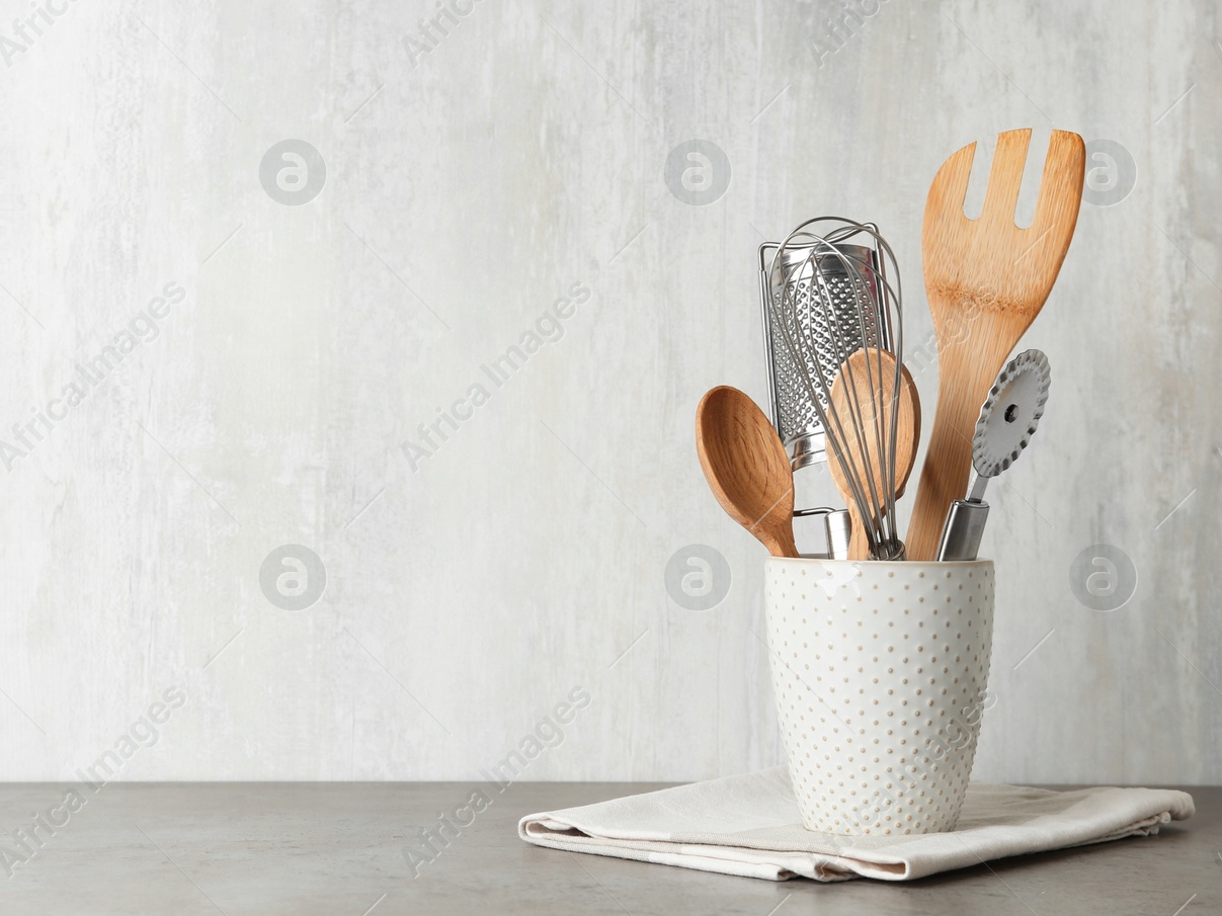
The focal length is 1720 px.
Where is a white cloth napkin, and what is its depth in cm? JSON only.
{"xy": [792, 848], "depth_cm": 70.8}
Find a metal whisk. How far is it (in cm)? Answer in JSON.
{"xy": [814, 353], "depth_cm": 77.9}
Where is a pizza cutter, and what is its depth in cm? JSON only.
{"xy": [997, 446], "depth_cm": 74.4}
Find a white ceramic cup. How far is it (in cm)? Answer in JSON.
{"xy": [881, 686], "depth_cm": 72.6}
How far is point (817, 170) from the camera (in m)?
0.94
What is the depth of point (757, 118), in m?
0.94
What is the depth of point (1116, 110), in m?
0.94
